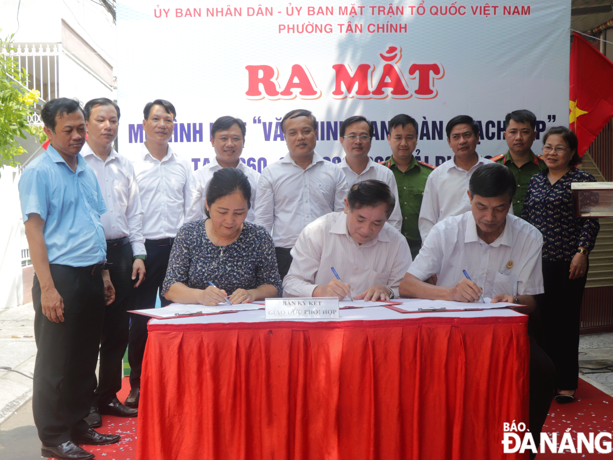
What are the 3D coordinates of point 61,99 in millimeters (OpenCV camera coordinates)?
(-1203, -643, 2503)

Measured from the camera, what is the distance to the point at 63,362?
249 centimetres

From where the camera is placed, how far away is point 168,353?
5.83 feet

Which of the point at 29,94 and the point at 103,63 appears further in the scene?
the point at 103,63

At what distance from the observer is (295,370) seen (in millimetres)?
1823

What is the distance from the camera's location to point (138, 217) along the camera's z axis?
3.22m

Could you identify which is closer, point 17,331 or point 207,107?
point 207,107

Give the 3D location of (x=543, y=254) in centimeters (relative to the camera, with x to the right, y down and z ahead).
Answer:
(153, 16, 331)

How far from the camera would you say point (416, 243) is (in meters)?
3.66

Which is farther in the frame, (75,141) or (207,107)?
(207,107)

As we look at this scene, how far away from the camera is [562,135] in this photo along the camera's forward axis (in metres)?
3.24

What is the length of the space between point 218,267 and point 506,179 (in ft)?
4.56

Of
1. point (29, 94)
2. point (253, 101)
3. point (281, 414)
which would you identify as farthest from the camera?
point (29, 94)

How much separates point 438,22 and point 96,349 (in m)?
3.29

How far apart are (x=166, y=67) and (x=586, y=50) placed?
333 centimetres

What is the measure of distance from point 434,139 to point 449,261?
1.62 m

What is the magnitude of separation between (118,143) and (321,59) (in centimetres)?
165

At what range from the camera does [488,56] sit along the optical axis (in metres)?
3.91

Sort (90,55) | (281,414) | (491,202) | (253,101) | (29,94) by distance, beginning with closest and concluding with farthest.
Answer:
(281,414) → (491,202) → (253,101) → (29,94) → (90,55)

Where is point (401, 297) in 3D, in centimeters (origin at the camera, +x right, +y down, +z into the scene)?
(49, 35, 266)

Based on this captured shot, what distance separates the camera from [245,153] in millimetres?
3907

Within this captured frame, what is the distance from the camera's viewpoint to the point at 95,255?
2.58 m

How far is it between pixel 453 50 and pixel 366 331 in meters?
2.86
